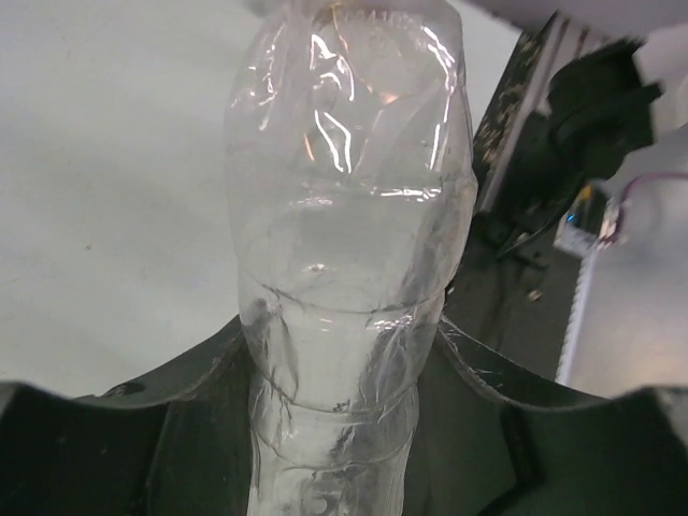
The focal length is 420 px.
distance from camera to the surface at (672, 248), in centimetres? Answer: Depth: 46.1cm.
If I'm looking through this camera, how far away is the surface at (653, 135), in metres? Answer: It's 0.318m away.
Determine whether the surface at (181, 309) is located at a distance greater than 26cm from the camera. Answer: Yep.
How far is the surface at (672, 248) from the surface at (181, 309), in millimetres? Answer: Straight line: 512mm.
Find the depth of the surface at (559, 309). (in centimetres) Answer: About 39.7cm.
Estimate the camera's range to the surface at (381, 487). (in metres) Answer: Its depth is about 0.116m.
